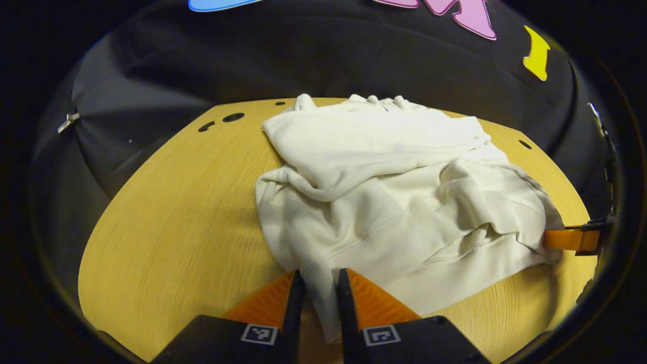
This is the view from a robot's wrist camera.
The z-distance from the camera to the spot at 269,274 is 0.139 m.
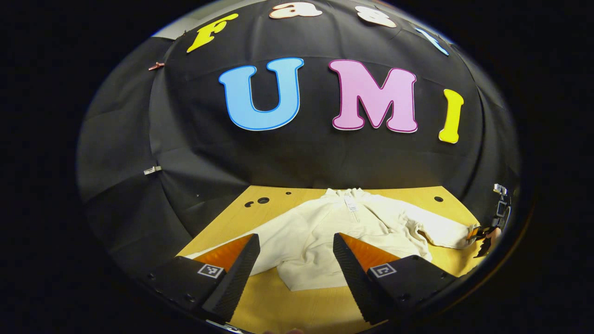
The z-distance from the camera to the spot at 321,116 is 0.496 m.
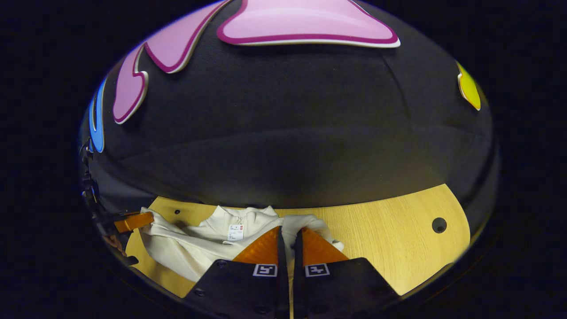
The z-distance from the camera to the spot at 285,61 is 0.091 m.
